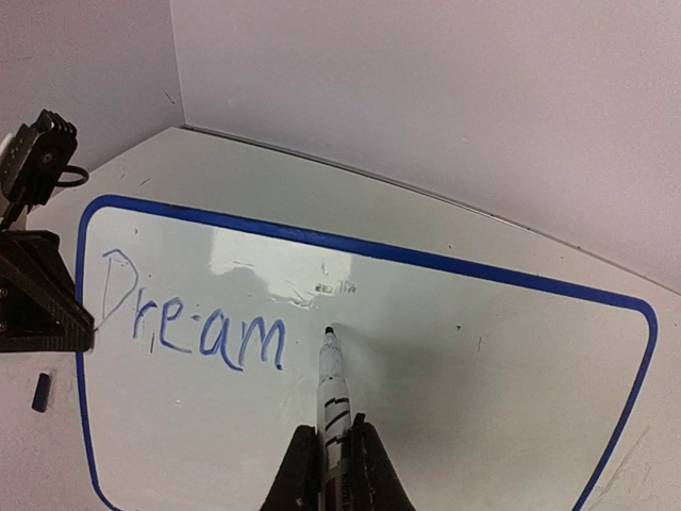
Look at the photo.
more distant of the white marker at (333, 389) / the small blue-rimmed whiteboard at (372, 253) ... small blue-rimmed whiteboard
the point at (283, 366) distance from the small blue-rimmed whiteboard at (372, 253) (cm) ... 6
the point at (35, 136) ↔ the white marker at (333, 389) distance (cm) ... 20
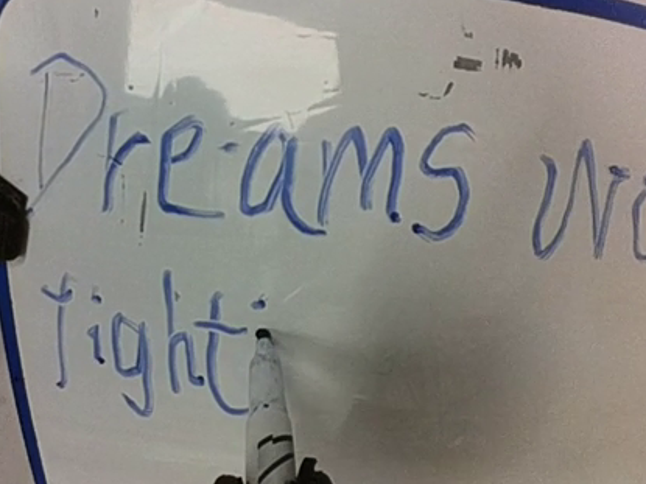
more distant of the whiteboard at (483, 462) / the marker at (268, 422) ... whiteboard
the marker at (268, 422) distance from the whiteboard at (483, 462) (cm) ... 8
the point at (620, 176) ↔ the point at (147, 252) distance (cm) ... 12
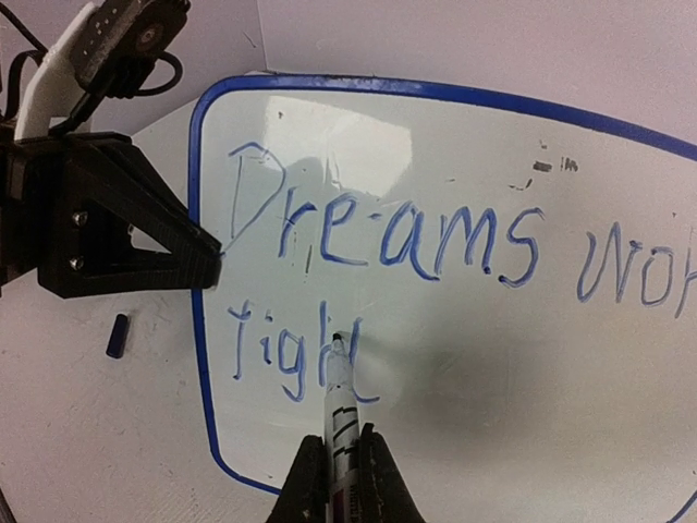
more distant of the slim white-barrelled marker at (345, 409) / the point at (479, 494) ... point at (479, 494)
the point at (577, 342) distance from the slim white-barrelled marker at (345, 409) (cm) ... 9
the point at (627, 216) ↔ the small rectangular glossy whiteboard at (512, 372) distance (cm) ... 7
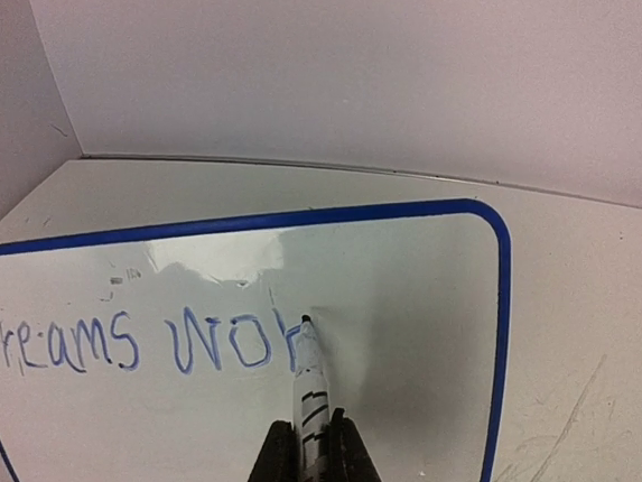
more distant of the point at (468, 445) / the marker at (312, 382) ... point at (468, 445)
the point at (231, 226) distance from the marker at (312, 382) (cm) ... 7
the point at (602, 432) ↔ the point at (75, 100) distance (cm) ... 97
